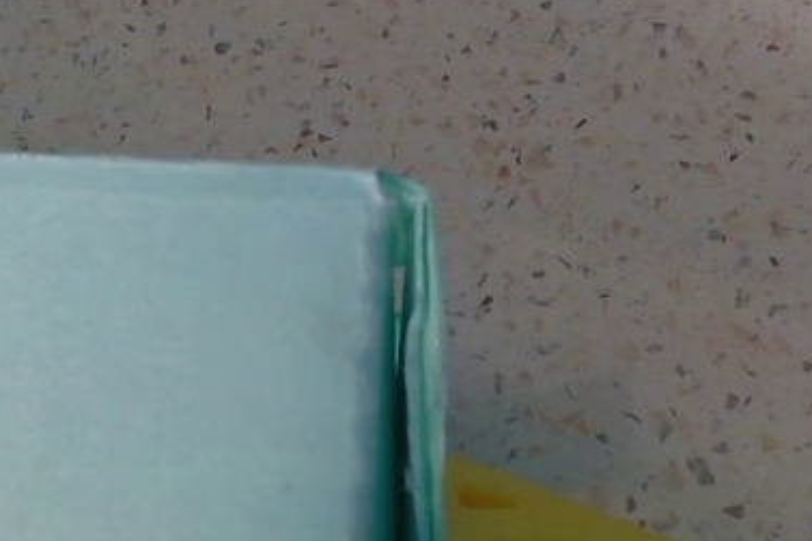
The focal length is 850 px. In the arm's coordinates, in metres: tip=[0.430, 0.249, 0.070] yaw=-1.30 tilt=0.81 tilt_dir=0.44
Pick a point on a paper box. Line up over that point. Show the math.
Paper box: pixel (44, 425)
Going straight down, the gripper lands at: (388, 500)
Error right in the image ≈ -0.015 m
Error up in the image ≈ 0.005 m
Image right, in the arm's axes = (cos(yaw), sin(yaw)) = (cos(-1.30), sin(-1.30)) = (0.267, -0.964)
Image up, in the arm's axes = (-sin(yaw), cos(yaw)) = (0.964, 0.267)
Move = error right * image right + error up * image up = -0.015 * (0.267, -0.964) + 0.005 * (0.964, 0.267) = (0.001, 0.016) m
New position = tip + move = (0.430, 0.249) + (0.001, 0.016) = (0.431, 0.265) m
Length of the move = sqrt(0.001^2 + 0.016^2) = 0.016 m
Lined up before the move (within 0.02 m)? 0.016 < 0.02, so yes
